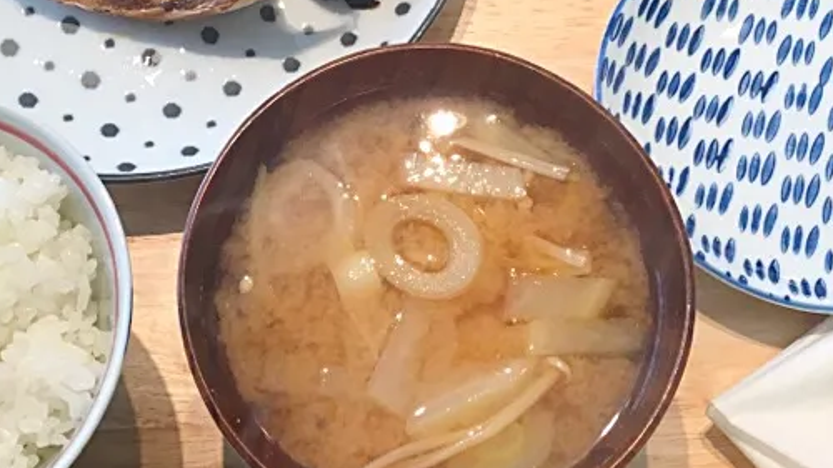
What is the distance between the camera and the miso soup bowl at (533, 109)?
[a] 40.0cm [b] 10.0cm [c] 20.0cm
[a] 40.0cm
